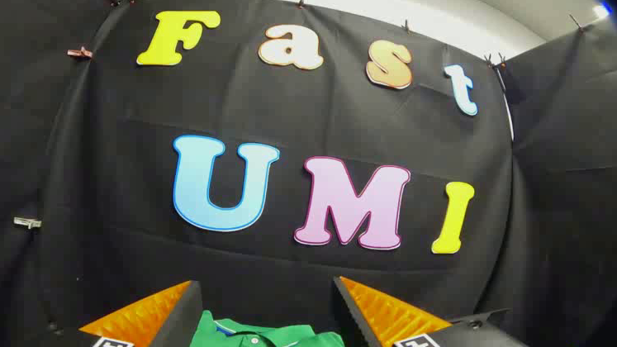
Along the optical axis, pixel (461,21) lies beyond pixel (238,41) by 28.4 cm.
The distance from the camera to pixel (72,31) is 59.3 cm.
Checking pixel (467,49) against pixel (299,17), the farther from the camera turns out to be pixel (467,49).
